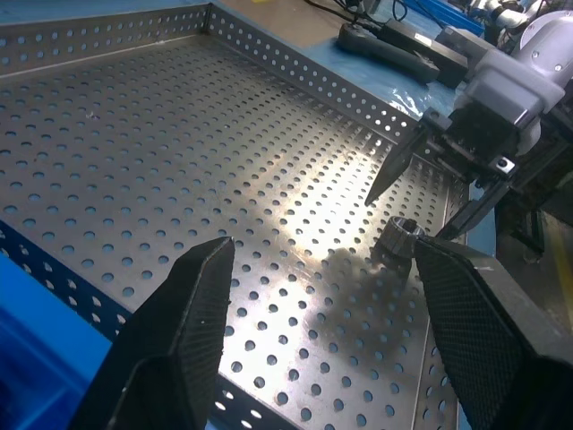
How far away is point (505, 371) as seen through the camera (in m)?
0.06

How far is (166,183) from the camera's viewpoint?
269 mm

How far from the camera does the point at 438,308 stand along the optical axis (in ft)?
0.29

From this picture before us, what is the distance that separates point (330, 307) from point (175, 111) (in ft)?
0.76

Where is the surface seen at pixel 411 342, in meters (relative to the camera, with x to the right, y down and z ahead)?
(0.088, 0.088, 0.244)

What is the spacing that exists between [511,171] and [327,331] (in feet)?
0.58

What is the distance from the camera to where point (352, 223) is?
31.4 cm

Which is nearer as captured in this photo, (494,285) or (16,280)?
(494,285)

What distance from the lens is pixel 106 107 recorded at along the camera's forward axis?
0.30 metres

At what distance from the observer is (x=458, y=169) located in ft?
0.92

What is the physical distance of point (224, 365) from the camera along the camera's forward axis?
0.625ft

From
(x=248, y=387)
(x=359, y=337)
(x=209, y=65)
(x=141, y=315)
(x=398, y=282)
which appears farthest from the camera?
(x=209, y=65)

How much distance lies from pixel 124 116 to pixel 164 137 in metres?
0.04

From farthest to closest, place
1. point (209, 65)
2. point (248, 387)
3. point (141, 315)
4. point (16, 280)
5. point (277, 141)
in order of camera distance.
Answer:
point (209, 65)
point (277, 141)
point (248, 387)
point (16, 280)
point (141, 315)

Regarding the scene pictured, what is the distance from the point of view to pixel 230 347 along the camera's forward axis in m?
0.20

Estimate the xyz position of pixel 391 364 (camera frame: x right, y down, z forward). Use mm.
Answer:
(69, 96, 226)

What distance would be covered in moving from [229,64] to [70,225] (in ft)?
1.04

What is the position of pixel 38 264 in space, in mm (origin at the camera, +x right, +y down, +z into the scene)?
(-123, 24, 172)

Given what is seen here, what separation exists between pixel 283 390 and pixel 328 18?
837mm

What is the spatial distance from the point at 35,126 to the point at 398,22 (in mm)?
766

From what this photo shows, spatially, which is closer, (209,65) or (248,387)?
(248,387)

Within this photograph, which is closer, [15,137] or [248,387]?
[248,387]

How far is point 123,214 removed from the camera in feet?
0.76
